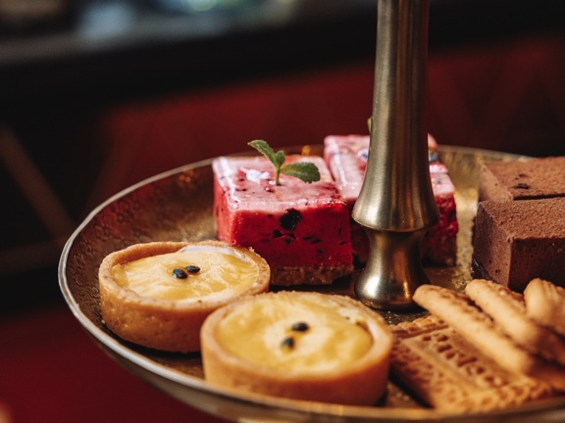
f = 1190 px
How far should the jaws open to grab the berry cake slice seen at (283, 218)?
1) 2.2 centimetres
2) 1.3 centimetres
3) 3.8 centimetres
Answer: 3)
What's the camera's distance to the lemon curd filling seen at (294, 336)?
1) 33.3 centimetres
2) 16.8 centimetres
Answer: 1)
Between the berry cake slice seen at (283, 218) and the cookie seen at (455, 371), which is at greater depth?
1) the cookie
2) the berry cake slice
Answer: 2)
